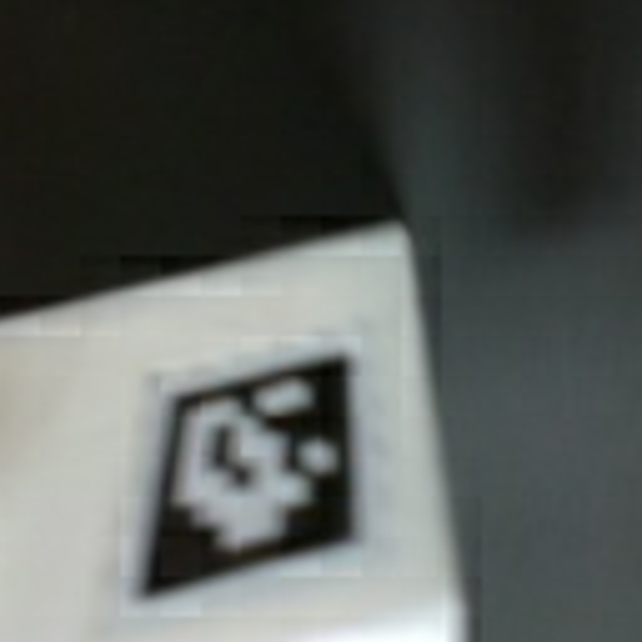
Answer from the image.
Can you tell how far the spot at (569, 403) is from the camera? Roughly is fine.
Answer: 126 millimetres
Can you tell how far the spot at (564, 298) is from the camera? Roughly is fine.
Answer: 122 millimetres
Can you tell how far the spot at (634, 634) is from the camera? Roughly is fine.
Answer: 137 millimetres
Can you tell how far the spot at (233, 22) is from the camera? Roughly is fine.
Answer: 114 millimetres
